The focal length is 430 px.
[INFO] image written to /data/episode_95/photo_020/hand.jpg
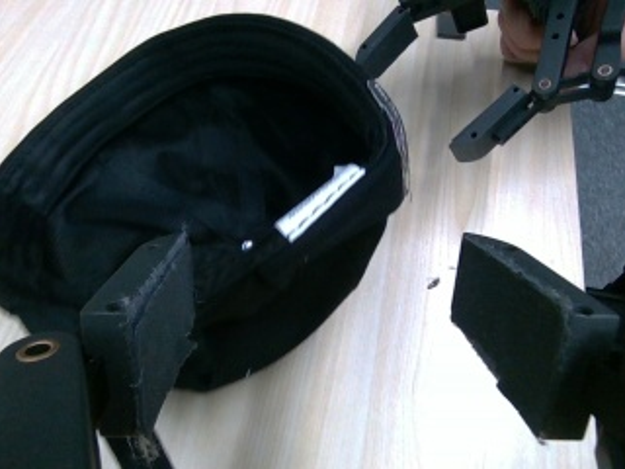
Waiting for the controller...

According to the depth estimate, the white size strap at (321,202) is 12.5 cm from the camera.
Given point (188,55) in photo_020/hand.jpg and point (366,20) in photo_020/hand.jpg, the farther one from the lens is point (366,20) in photo_020/hand.jpg.
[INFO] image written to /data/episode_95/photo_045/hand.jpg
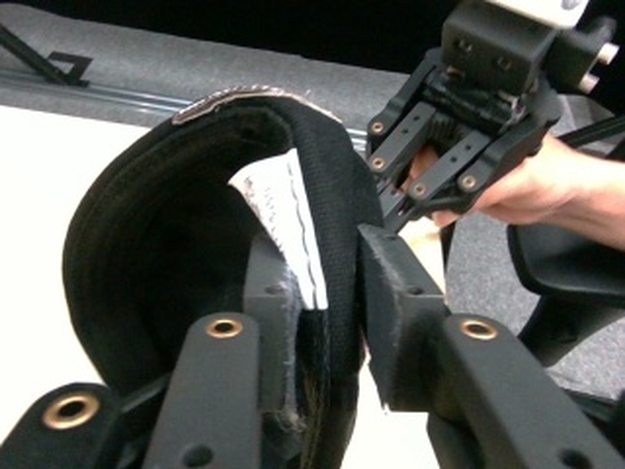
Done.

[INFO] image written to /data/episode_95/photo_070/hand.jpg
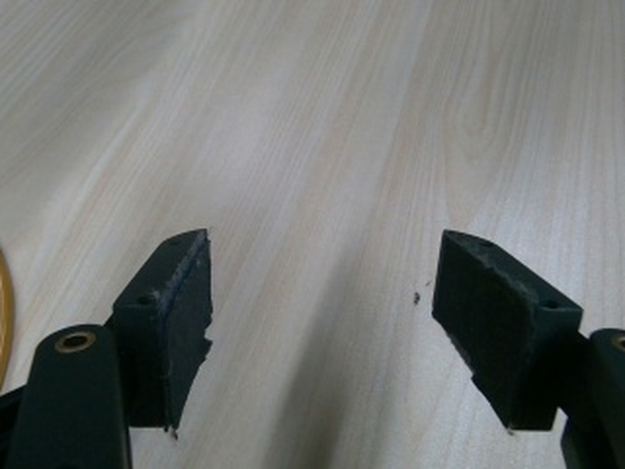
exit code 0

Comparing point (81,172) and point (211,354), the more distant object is point (81,172).
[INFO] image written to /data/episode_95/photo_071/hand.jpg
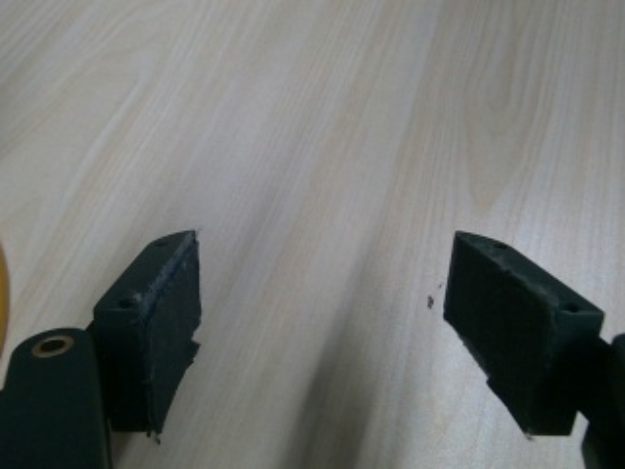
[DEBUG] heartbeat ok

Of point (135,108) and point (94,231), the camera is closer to point (94,231).
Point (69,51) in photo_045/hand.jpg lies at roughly 153.0 cm from the camera.
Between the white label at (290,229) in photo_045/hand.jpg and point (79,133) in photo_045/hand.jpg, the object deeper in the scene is point (79,133) in photo_045/hand.jpg.
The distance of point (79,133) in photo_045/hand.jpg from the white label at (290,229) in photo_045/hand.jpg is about 37.8 cm.
